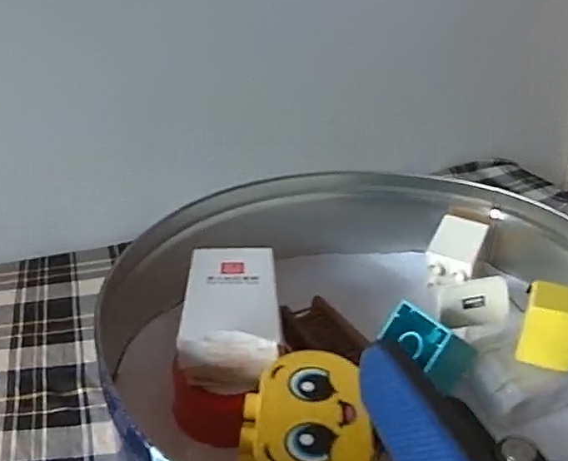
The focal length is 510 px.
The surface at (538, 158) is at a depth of 23.4 in.
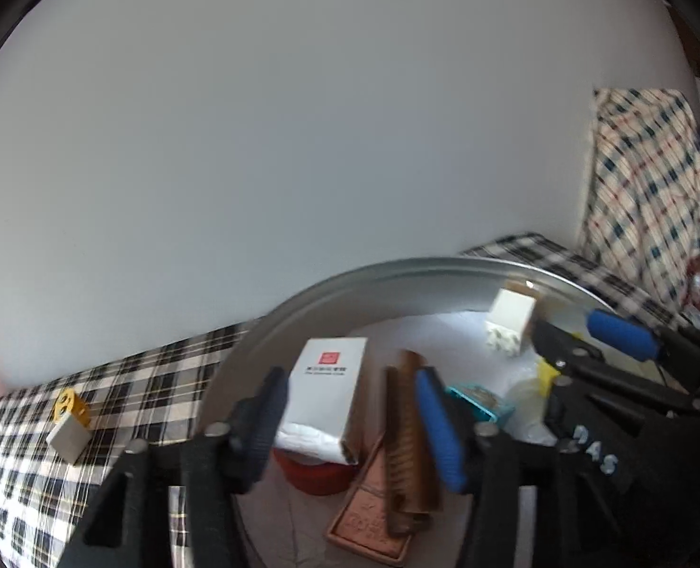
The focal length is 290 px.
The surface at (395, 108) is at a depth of 11.3 in.
